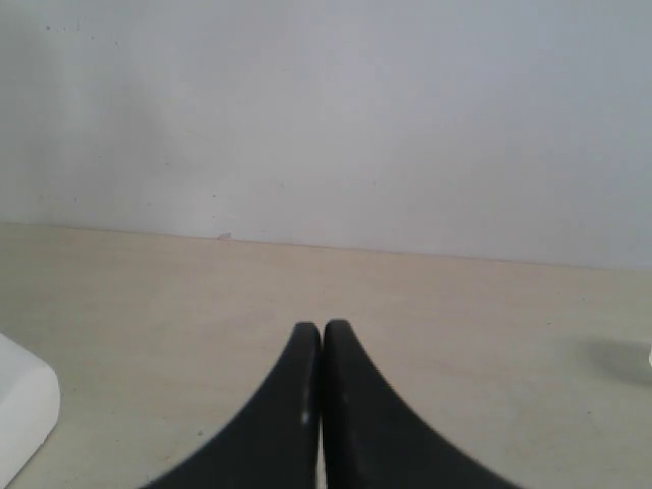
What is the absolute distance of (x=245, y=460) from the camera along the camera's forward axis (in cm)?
6.4

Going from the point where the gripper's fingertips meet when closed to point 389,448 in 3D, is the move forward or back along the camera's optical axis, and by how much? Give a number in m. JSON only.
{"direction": "back", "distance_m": 0.052}

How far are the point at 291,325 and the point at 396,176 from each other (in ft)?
0.848

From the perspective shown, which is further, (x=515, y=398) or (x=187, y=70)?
(x=187, y=70)

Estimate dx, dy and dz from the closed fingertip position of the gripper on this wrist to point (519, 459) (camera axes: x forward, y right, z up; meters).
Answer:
(0.267, 0.149, -0.148)

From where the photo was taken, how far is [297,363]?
0.094 metres

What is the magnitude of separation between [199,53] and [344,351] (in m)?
0.615

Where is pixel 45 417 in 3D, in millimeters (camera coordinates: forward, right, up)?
(380, -210, -145)

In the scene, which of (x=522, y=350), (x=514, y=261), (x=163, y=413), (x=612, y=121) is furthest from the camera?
(x=514, y=261)

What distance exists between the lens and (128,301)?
0.577m

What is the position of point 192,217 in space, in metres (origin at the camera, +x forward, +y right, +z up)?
(0.737, -0.194, 0.010)

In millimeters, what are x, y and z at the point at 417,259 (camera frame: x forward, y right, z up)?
(713, 132, -50)

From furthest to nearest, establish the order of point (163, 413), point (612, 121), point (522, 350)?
point (612, 121), point (522, 350), point (163, 413)

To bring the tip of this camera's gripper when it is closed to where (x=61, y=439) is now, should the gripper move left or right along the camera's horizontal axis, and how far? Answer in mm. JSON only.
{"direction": "left", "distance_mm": 201}

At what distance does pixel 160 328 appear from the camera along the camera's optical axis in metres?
0.531

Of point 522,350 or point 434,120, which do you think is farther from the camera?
point 434,120

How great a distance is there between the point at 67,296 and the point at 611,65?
0.690 m

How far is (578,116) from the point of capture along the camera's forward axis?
0.627 m

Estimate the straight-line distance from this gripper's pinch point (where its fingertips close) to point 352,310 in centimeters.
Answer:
46.4

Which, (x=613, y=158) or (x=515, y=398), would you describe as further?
(x=613, y=158)

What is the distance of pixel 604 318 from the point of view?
0.590m

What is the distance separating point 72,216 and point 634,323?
0.761 meters

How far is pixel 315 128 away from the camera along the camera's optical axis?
0.665 meters

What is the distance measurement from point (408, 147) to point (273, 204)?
204 mm

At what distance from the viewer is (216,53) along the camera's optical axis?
0.638m

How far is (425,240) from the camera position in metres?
0.716

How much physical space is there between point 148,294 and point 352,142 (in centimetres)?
32.0
